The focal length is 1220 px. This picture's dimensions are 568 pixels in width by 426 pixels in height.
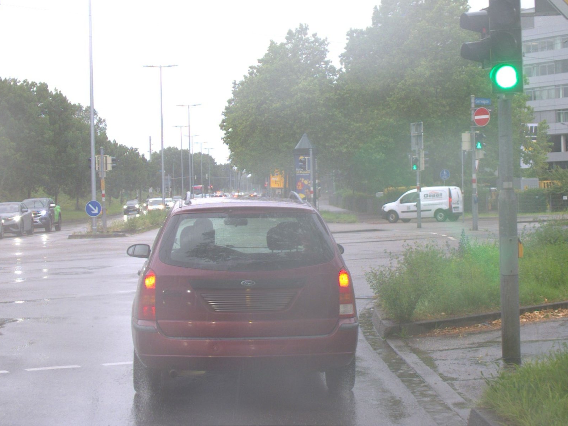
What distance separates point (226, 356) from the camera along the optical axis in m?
8.07

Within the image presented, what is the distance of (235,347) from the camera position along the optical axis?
8140 millimetres

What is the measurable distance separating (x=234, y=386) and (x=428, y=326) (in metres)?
4.85

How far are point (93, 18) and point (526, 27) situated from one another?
115 ft

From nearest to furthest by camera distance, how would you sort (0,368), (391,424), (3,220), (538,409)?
1. (538,409)
2. (391,424)
3. (0,368)
4. (3,220)

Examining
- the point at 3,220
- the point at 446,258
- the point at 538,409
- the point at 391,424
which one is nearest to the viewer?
the point at 538,409

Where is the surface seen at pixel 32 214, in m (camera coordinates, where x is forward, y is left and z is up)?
(55.04, 11.43, -0.06)

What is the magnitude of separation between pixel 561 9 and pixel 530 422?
4.49m

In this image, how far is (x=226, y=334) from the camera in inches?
320

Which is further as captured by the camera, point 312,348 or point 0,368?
point 0,368

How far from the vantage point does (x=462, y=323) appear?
12.8 metres

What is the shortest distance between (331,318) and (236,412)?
89cm

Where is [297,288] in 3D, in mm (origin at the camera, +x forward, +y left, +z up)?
(8240, -91, -505)

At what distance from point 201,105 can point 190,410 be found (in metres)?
2.03

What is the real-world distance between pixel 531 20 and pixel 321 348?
12.4 feet

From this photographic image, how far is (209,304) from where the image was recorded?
8096mm

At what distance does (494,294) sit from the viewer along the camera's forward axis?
1332cm

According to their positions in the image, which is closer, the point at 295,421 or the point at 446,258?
the point at 295,421

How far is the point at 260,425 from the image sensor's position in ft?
26.4

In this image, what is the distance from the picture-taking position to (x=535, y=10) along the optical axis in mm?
10349

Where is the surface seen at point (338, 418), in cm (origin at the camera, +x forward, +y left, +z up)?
(808, -36, -135)

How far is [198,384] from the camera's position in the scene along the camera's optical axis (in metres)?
8.36

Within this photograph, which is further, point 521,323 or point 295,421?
point 521,323
